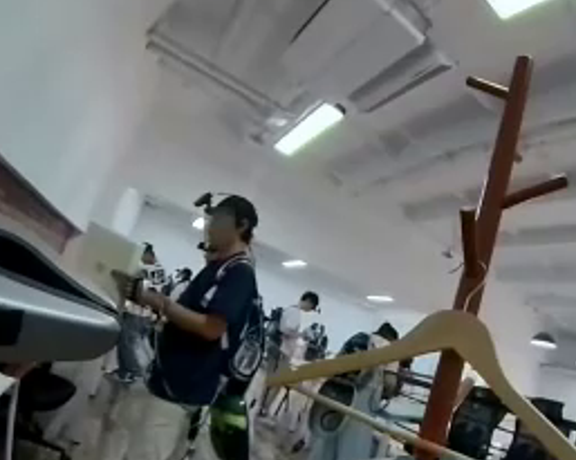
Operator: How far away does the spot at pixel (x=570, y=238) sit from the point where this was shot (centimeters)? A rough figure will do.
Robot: 315 cm
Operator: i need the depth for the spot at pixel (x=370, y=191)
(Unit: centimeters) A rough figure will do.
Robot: 459 cm
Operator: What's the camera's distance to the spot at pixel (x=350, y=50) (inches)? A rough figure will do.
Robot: 74 in
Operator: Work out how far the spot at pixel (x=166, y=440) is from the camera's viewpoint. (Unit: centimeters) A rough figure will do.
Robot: 125 cm
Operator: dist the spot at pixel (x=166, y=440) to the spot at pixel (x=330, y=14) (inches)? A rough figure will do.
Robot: 81 in
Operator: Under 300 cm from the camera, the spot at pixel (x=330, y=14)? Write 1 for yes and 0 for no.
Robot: 1
